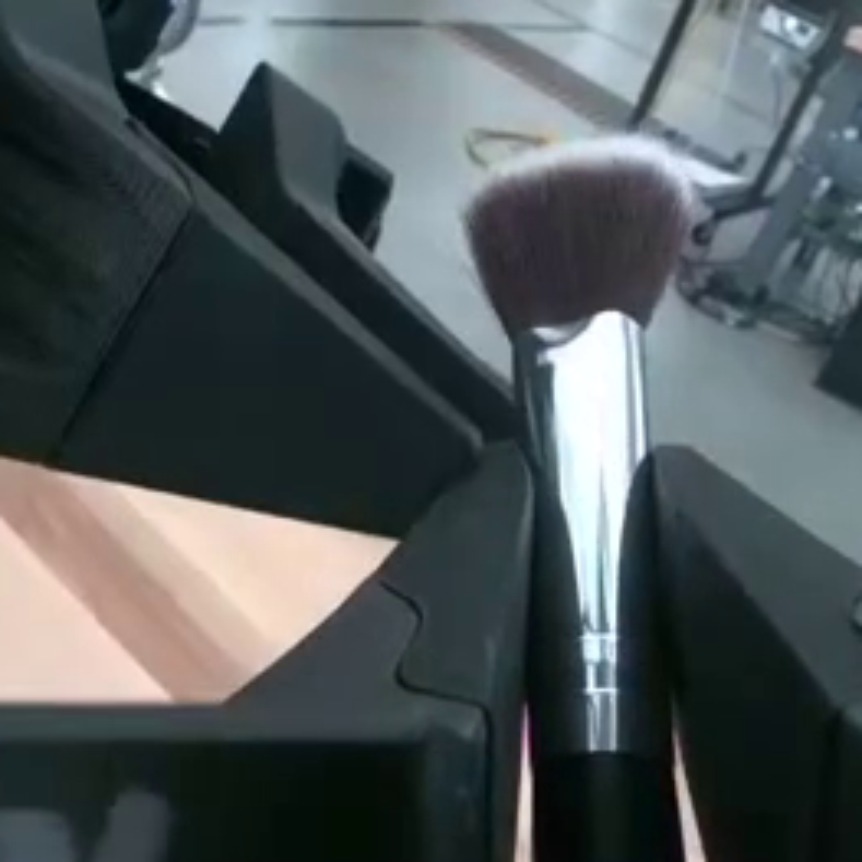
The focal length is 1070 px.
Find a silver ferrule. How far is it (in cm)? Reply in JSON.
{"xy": [594, 686], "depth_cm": 8.6}
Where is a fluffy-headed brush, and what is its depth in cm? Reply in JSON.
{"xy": [581, 214], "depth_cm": 10.2}
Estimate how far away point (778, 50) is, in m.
3.576
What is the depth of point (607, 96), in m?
4.324
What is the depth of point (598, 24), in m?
4.955
